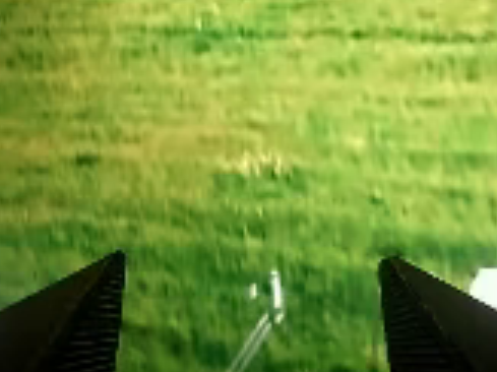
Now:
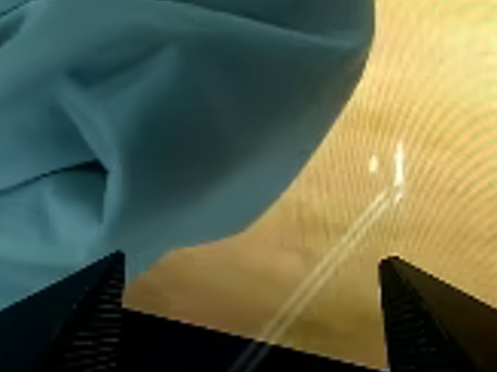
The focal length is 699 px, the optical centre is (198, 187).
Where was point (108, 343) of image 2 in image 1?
on the gripper
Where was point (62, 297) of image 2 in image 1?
on the gripper
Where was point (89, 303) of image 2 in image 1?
on the gripper
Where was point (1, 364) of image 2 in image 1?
on the gripper
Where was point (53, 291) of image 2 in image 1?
on the gripper
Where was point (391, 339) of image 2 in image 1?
on the gripper
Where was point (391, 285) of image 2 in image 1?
on the gripper
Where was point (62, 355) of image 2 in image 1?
on the gripper
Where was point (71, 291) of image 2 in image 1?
on the gripper
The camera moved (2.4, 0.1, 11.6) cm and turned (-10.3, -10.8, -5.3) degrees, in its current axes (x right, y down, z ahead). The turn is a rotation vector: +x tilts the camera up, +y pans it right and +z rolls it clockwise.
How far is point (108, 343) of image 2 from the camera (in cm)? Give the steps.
Same point in image 1: it moves with the camera, so can't triangulate
Estimated depth ≈ 15.5 cm
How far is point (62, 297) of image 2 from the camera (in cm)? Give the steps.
Same point in image 1: it moves with the camera, so can't triangulate
Estimated depth ≈ 13.6 cm
